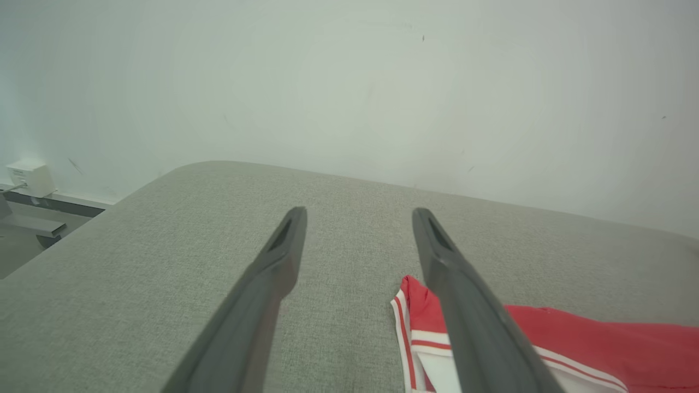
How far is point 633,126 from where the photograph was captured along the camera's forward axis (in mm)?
558

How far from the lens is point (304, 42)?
532 mm

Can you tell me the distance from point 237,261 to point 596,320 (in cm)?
35.9

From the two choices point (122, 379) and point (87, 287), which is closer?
point (122, 379)

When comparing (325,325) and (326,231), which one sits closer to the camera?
(325,325)

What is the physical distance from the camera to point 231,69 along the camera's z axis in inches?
22.20

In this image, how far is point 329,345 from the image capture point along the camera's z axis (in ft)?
0.66

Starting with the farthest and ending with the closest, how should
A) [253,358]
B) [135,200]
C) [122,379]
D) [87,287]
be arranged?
1. [135,200]
2. [87,287]
3. [122,379]
4. [253,358]

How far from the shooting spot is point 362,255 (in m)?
0.28

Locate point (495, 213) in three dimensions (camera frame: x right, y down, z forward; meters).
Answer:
(0.229, 0.009, 0.417)

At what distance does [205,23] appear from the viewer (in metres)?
0.52

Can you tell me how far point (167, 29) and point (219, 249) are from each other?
55.4 cm

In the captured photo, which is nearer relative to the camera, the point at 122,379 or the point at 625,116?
the point at 122,379

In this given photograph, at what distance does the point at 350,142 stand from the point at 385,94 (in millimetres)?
130

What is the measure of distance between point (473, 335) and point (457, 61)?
601 mm

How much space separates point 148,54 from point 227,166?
363 mm

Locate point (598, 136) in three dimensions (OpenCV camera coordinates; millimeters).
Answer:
(561, -161, 575)

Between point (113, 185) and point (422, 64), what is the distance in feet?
2.90

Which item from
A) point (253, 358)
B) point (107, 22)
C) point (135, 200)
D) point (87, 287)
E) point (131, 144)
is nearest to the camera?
point (253, 358)

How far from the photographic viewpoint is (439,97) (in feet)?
1.85

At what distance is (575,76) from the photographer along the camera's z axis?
523mm

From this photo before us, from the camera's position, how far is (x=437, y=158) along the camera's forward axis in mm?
629

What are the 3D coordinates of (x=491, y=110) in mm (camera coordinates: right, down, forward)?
(305, -212, 568)
